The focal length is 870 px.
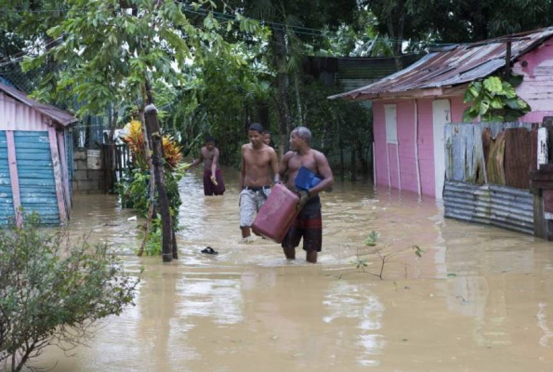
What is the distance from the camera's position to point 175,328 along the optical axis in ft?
22.0

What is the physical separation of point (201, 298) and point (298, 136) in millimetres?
2398

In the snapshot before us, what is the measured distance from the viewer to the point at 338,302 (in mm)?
7527

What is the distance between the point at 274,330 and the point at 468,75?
381 inches

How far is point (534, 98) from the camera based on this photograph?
1527 cm

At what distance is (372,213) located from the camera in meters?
15.4

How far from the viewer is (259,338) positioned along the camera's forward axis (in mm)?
6344

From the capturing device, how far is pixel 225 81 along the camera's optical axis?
88.8 ft

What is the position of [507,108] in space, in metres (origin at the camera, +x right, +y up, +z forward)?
(3.86, 1.29, 14.45)

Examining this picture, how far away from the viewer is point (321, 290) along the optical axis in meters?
8.09

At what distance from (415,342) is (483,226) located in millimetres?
6897

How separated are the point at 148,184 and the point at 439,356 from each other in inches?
326

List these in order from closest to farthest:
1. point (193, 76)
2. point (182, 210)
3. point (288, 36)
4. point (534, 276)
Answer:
point (534, 276)
point (182, 210)
point (288, 36)
point (193, 76)

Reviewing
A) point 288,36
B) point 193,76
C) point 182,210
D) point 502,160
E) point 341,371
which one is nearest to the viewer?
point 341,371

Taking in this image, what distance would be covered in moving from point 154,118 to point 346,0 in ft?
54.4

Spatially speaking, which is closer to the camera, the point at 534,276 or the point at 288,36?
the point at 534,276

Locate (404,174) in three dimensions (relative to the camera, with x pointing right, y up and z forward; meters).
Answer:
(2.95, 0.27, 19.98)

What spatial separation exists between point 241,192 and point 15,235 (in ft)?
19.6

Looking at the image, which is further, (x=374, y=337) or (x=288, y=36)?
(x=288, y=36)

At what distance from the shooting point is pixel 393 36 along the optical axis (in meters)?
24.4

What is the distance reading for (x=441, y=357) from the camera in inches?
229

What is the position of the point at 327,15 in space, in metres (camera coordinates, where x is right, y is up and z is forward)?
(1.46, 4.87, 24.67)

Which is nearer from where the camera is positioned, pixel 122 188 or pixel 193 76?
pixel 122 188
